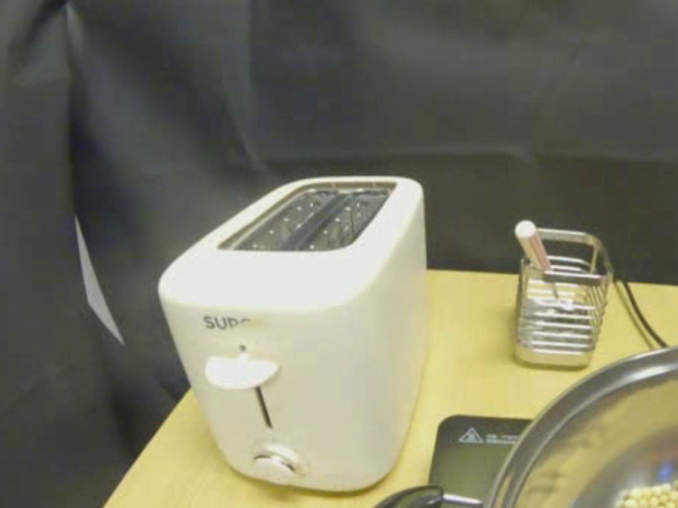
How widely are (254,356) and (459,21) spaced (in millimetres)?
488

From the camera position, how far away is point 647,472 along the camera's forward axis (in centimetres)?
17.6

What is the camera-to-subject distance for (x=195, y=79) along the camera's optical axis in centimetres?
59.5

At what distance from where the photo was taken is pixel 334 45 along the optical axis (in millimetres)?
543

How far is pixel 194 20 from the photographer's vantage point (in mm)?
562

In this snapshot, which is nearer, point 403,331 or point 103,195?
point 403,331

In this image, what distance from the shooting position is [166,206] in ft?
2.20

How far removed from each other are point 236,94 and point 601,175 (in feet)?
1.57

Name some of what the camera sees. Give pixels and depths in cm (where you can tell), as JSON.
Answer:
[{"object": "white toaster", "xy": [303, 332], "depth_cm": 22.8}, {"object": "wire utensil holder", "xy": [562, 300]}, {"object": "black induction cooktop", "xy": [474, 452], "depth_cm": 24.1}]

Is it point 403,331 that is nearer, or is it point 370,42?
point 403,331

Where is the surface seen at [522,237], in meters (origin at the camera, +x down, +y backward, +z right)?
(-0.017, -0.336, 0.135)

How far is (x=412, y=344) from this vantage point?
34.9cm

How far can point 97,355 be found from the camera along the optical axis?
0.62 meters

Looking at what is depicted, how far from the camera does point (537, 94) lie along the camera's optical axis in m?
0.50

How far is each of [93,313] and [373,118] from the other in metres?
0.49

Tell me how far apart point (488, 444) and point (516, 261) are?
39.1cm

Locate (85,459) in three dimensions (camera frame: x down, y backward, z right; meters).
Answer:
(0.306, -0.556, -0.383)

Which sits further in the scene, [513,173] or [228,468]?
[513,173]
